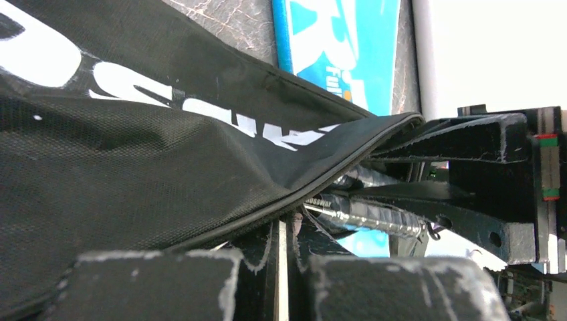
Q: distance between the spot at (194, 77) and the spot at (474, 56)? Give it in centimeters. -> Approximately 43.3 cm.
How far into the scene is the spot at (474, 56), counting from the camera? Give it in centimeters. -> Approximately 43.4 cm.
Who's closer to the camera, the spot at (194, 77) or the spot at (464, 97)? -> The spot at (194, 77).
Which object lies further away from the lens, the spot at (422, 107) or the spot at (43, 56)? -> The spot at (422, 107).
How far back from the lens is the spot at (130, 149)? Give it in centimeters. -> Approximately 14.7 cm.
